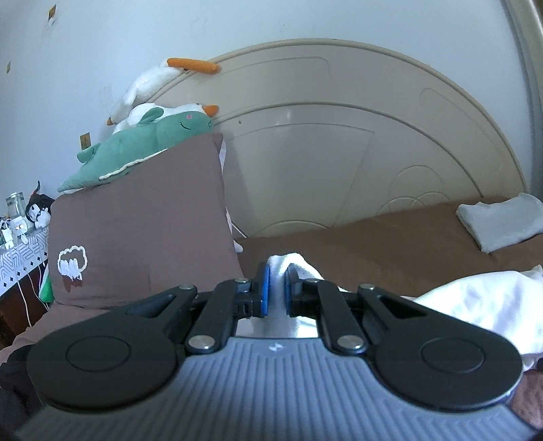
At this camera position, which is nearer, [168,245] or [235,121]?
[168,245]

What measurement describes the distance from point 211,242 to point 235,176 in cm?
26.4

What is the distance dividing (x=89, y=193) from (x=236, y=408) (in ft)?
2.137

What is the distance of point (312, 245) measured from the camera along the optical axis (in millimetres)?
639

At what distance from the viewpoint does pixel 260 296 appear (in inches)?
4.11

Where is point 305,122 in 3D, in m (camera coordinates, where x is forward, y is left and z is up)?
(0.627, -0.081, 0.265)

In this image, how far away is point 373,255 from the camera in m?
0.546

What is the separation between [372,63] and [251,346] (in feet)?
2.330

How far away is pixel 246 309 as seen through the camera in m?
0.102

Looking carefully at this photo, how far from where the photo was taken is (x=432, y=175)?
2.123 ft

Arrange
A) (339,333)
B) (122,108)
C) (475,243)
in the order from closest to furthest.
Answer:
(339,333), (475,243), (122,108)

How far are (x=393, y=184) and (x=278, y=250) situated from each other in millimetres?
379

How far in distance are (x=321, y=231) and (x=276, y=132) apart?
293mm

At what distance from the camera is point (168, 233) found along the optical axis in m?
0.483

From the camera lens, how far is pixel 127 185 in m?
0.493

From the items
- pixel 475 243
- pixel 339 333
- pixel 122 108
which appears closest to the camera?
pixel 339 333

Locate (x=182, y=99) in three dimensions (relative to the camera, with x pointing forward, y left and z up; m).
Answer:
(0.615, 0.257, 0.347)

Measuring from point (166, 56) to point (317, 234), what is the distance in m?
0.680

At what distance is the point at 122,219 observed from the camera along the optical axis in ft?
1.590

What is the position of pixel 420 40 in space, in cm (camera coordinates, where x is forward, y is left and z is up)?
(48.2, -41.0, 51.5)

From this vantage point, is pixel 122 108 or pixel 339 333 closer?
pixel 339 333

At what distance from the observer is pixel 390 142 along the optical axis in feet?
2.052

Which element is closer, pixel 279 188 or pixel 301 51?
pixel 301 51
